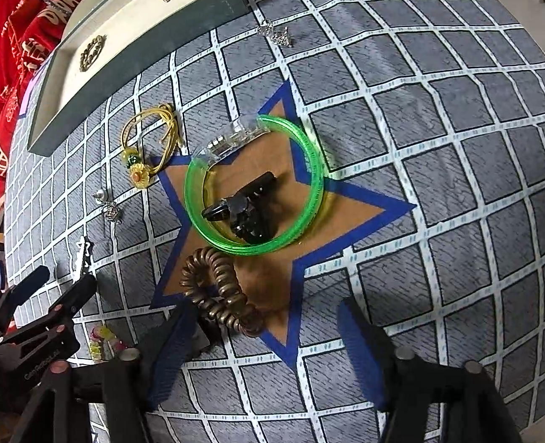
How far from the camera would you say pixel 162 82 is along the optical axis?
0.567ft

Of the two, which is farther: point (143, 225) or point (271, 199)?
point (143, 225)

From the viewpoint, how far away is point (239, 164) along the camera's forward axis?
145 millimetres

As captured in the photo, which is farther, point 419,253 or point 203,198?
point 203,198

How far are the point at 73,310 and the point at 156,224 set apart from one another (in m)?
0.09

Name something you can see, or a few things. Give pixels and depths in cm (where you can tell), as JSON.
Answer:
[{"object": "black clip", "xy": [242, 210], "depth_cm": 12.5}, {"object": "brown coil hair tie", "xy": [220, 291]}]

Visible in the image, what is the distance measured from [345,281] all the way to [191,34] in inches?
8.45

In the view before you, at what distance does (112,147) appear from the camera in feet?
0.60

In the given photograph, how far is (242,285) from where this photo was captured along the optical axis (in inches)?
5.41

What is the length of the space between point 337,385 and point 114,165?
0.22 meters

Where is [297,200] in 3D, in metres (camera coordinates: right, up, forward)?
(0.013, 0.011, 0.133)

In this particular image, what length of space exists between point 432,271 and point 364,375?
0.07 m

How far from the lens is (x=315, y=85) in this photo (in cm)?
13.7

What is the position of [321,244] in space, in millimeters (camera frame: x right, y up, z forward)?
(24, -11, 127)

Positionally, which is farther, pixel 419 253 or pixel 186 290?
pixel 186 290

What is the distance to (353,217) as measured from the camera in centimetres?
12.4

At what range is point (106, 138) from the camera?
18.6 cm

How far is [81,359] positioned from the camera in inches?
7.10
